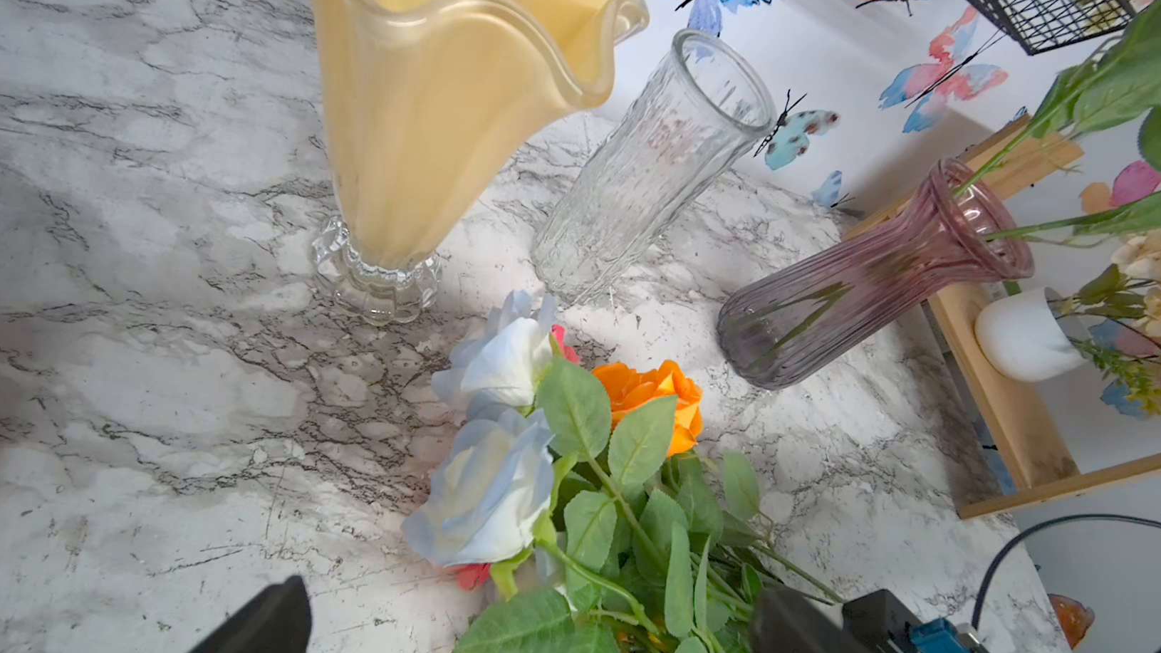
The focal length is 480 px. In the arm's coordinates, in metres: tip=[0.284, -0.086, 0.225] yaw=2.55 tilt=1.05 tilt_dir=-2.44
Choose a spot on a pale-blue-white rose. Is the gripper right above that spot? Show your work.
Pale-blue-white rose: pixel (472, 523)
Going straight down, the gripper lands at: (359, 624)
Error right in the picture ≈ 0.027 m
Error up in the picture ≈ 0.035 m
Picture right, in the arm's axes = (cos(yaw), sin(yaw)) = (cos(2.55), sin(2.55)) = (-0.830, 0.558)
Picture up, in the arm's axes = (-sin(yaw), cos(yaw)) = (-0.558, -0.830)
Move = error right × picture right + error up × picture up = 0.027 × (-0.830, 0.558) + 0.035 × (-0.558, -0.830) = (-0.042, -0.014) m
Target = tip + move = (0.284, -0.086) + (-0.042, -0.014) = (0.242, -0.100) m
Length of the move = √((-0.042)² + (-0.014)²) = 0.044 m
Lined up (within 0.02 m)? 0.044 ≥ 0.02, so no
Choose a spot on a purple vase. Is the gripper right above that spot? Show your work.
Purple vase: pixel (795, 319)
Going straight down, the gripper lands at: (359, 624)
Error right in the picture ≈ 0.312 m
Error up in the picture ≈ 0.215 m
Picture right, in the arm's axes = (cos(yaw), sin(yaw)) = (cos(2.55), sin(2.55)) = (-0.830, 0.558)
Picture up, in the arm's axes = (-sin(yaw), cos(yaw)) = (-0.558, -0.830)
Move = error right × picture right + error up × picture up = 0.312 × (-0.830, 0.558) + 0.215 × (-0.558, -0.830) = (-0.379, -0.004) m
Target = tip + move = (0.284, -0.086) + (-0.379, -0.004) = (-0.095, -0.090) m
Length of the move = √((-0.379)² + (-0.004)²) = 0.379 m
Lined up (within 0.02 m)? 0.379 ≥ 0.02, so no
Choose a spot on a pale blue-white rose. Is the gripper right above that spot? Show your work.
Pale blue-white rose: pixel (501, 360)
Going straight down, the gripper lands at: (359, 624)
Error right in the picture ≈ 0.040 m
Error up in the picture ≈ 0.113 m
Picture right, in the arm's axes = (cos(yaw), sin(yaw)) = (cos(2.55), sin(2.55)) = (-0.830, 0.558)
Picture up, in the arm's axes = (-sin(yaw), cos(yaw)) = (-0.558, -0.830)
Move = error right × picture right + error up × picture up = 0.040 × (-0.830, 0.558) + 0.113 × (-0.558, -0.830) = (-0.096, -0.071) m
Target = tip + move = (0.284, -0.086) + (-0.096, -0.071) = (0.188, -0.157) m
Length of the move = √((-0.096)² + (-0.071)²) = 0.119 m
Lined up (within 0.02 m)? 0.119 ≥ 0.02, so no
